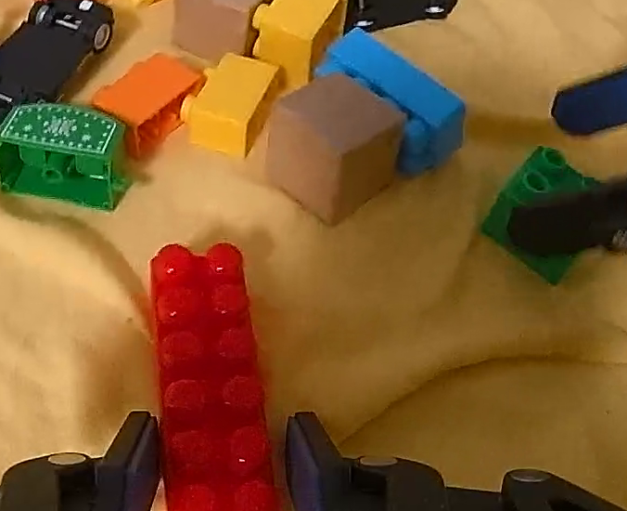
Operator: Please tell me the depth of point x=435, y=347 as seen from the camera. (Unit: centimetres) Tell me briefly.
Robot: Point x=435, y=347 appears at a camera distance of 17.6 cm.
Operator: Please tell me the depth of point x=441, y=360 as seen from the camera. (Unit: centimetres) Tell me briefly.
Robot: Point x=441, y=360 appears at a camera distance of 17.4 cm.
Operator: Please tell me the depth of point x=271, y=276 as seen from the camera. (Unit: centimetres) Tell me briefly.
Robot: Point x=271, y=276 appears at a camera distance of 18.2 cm.
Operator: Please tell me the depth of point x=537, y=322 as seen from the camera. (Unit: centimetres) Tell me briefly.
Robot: Point x=537, y=322 appears at a camera distance of 18.6 cm.
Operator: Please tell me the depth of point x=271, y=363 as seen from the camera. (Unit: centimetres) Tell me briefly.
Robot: Point x=271, y=363 appears at a camera distance of 16.7 cm.
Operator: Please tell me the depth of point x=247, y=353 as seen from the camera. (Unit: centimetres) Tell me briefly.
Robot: Point x=247, y=353 appears at a camera distance of 14.5 cm.
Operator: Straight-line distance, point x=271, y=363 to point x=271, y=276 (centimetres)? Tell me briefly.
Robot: The direct distance between point x=271, y=363 and point x=271, y=276 works out to 2.6 cm.
